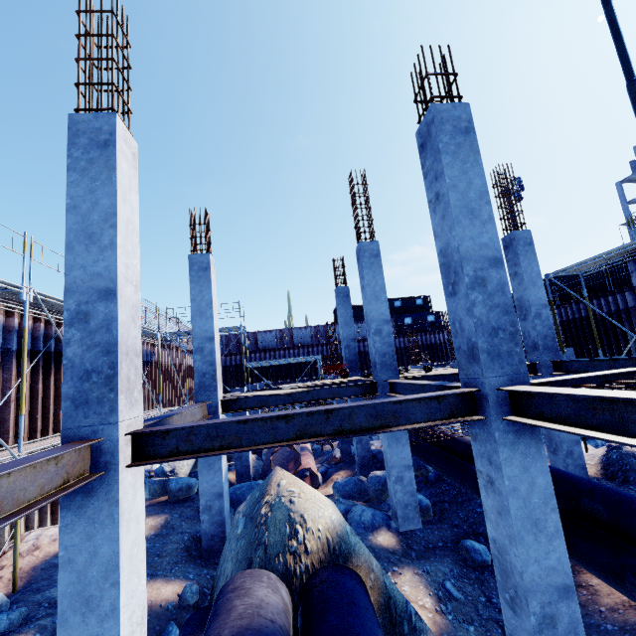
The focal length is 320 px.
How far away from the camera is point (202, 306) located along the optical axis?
886cm

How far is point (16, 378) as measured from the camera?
9359 mm

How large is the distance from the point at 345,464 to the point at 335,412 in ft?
49.6

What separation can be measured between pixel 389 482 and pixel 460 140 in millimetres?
8321

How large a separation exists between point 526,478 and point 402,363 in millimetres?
31174

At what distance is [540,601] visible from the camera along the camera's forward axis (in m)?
3.63

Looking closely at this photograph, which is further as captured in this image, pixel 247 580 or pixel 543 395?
pixel 247 580

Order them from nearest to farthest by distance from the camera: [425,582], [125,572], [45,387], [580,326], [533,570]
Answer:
[125,572] < [533,570] < [425,582] < [45,387] < [580,326]

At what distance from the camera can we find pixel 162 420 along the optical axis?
217 inches

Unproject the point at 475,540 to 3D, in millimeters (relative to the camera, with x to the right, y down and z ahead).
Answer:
(4257, 6002, 8594)

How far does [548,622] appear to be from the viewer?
3.60 m

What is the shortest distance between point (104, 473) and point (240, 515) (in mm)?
3638

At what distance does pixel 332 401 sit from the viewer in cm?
2336

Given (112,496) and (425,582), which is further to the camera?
(425,582)

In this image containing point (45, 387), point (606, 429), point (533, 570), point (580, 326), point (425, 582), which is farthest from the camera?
point (580, 326)

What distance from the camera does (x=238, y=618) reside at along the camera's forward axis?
320 centimetres

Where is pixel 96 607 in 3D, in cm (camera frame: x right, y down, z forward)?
(-227, 298, 327)

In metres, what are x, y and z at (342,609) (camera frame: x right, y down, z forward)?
(0.27, 3.27, 3.56)

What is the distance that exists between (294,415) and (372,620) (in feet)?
7.75

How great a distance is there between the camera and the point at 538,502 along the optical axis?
3.82 m

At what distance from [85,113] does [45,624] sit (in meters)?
8.36

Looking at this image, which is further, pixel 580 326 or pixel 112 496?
pixel 580 326

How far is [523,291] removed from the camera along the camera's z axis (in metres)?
9.93
